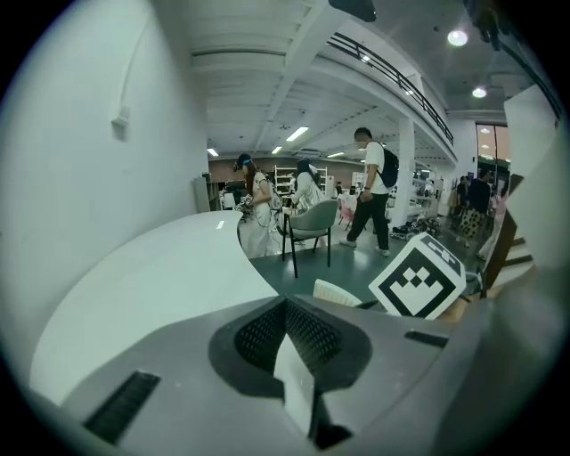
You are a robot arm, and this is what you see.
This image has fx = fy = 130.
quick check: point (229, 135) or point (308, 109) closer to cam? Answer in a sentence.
It looks like point (308, 109) is nearer.
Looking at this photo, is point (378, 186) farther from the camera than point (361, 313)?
yes
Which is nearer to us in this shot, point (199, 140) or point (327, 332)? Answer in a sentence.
The closer one is point (327, 332).
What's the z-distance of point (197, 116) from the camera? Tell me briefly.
1.29 metres, roughly.
